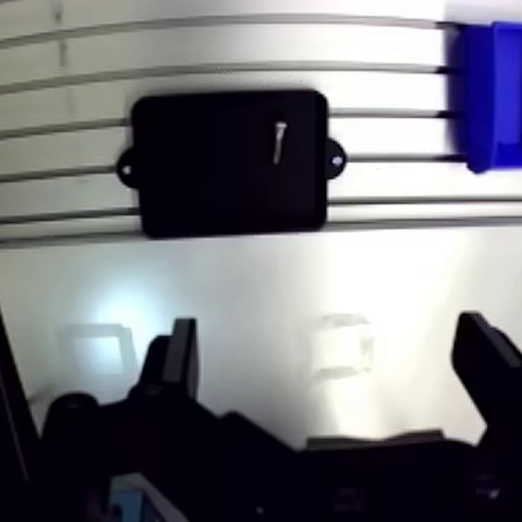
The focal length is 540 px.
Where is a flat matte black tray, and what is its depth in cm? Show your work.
Position in the image: (203, 181)
Edges: (115, 168), (346, 158)
Apparent size = √((346 − 115)² + (168 − 158)²) = 231 px
Real size ≈ 24.4 cm
Depth = focal length × real size / apparent size = 540 × 24.4 / 231 = 57.0 cm
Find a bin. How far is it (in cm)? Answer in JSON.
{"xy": [517, 93], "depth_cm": 52.8}
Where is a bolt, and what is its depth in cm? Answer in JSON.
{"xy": [278, 136], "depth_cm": 53.4}
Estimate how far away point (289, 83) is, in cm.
52.4
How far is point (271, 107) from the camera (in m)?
0.524
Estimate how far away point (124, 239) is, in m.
0.585
